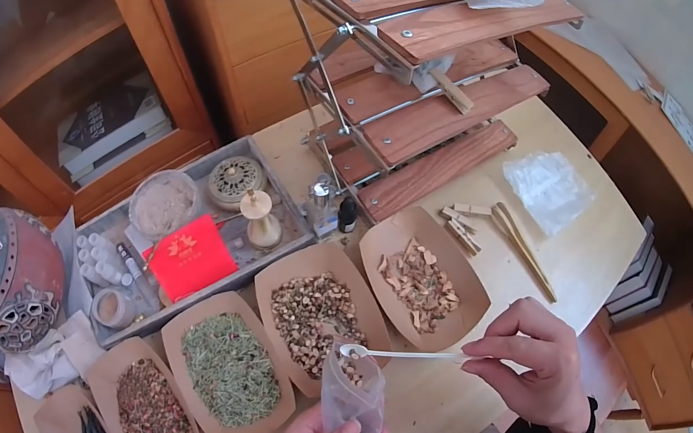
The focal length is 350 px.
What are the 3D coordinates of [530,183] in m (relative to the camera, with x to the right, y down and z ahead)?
(0.292, -0.050, 0.486)

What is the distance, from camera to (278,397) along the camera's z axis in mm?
345

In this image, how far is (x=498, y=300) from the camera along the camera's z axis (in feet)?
1.353

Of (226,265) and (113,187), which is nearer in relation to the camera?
(226,265)

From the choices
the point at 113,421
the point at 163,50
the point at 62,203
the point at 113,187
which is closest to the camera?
the point at 113,421

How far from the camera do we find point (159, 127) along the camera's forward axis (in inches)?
25.02

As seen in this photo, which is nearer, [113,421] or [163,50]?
[113,421]

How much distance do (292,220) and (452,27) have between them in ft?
1.008

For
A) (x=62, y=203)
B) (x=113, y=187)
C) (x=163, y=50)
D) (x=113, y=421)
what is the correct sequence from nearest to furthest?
(x=113, y=421)
(x=163, y=50)
(x=62, y=203)
(x=113, y=187)

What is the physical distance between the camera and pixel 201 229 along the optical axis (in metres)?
0.375

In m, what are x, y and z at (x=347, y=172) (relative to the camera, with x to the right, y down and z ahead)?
(0.002, -0.057, 0.453)

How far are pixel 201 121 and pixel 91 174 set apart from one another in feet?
0.909

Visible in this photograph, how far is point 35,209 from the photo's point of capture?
19.46 inches

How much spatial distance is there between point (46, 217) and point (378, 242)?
675 millimetres

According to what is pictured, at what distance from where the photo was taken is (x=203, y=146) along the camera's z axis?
709 mm

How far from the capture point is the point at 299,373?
348 millimetres

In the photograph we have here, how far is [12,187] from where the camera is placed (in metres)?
0.420

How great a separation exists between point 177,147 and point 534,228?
68.6 cm

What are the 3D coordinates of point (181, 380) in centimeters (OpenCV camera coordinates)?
(-18.2, 19.2, 33.1)

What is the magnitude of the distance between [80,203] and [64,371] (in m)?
0.403

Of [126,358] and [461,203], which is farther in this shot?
[461,203]

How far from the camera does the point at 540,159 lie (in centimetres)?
51.5

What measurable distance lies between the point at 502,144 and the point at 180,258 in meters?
0.485
